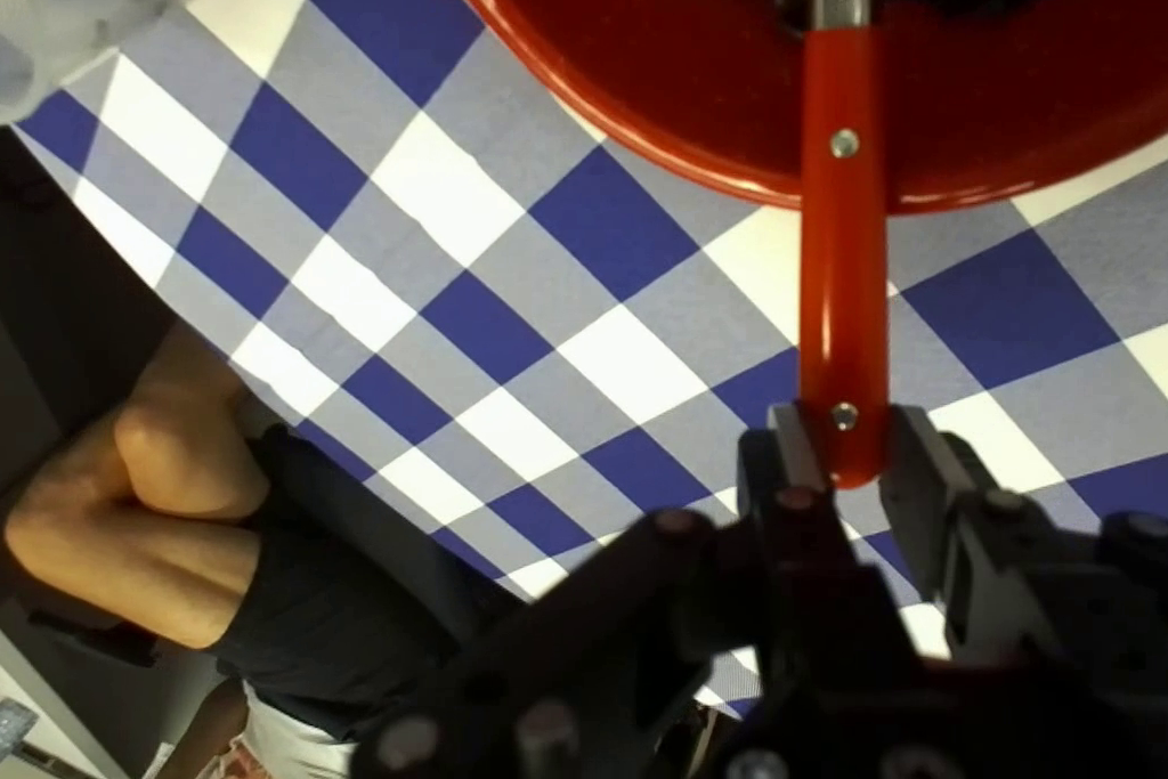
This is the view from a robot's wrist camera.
Question: Suppose the fingers open to 30mm. Is the handle too wide to slip between them? Answer yes or no.
Answer: no

Question: In which direction, left or right, would the red bowl seen at (x=1038, y=92) need to slide to be horizontally centred in this wrist-camera image?
Answer: left

Question: Could you check if the red bowl seen at (x=1038, y=92) is to the left or right of the handle in this image?
Answer: right

